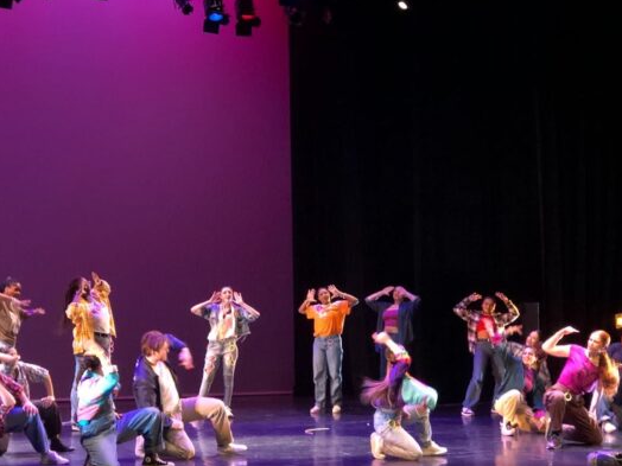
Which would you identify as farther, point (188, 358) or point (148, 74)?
point (148, 74)

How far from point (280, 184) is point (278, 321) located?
178 cm

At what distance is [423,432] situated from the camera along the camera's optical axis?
799 centimetres

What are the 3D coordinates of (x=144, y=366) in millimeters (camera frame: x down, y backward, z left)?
(931, -7549, 1157)

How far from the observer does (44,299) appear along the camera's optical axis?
1269 centimetres

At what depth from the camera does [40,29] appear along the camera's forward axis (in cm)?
1288

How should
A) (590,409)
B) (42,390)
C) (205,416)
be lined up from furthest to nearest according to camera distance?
(42,390)
(590,409)
(205,416)

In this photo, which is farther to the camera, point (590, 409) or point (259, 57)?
point (259, 57)

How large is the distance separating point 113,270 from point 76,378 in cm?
386

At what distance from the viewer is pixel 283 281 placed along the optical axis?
14.1 meters

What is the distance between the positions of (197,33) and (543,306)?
5.45 meters

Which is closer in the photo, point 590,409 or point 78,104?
point 590,409

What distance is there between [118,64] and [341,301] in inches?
160

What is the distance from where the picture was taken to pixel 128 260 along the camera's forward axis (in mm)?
13210

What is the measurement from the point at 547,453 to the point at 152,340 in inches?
121

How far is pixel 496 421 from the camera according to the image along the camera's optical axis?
10.9m

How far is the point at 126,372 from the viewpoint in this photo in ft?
42.9

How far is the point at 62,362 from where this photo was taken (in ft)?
41.9

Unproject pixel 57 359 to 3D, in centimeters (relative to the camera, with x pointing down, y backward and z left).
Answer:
(149, -1275, 298)

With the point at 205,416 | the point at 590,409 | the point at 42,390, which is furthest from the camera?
the point at 42,390

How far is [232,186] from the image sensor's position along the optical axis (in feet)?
45.5

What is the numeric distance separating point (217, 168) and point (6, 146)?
2.64m

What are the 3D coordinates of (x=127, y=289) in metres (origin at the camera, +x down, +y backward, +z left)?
(0.69, -13.16, 2.22)
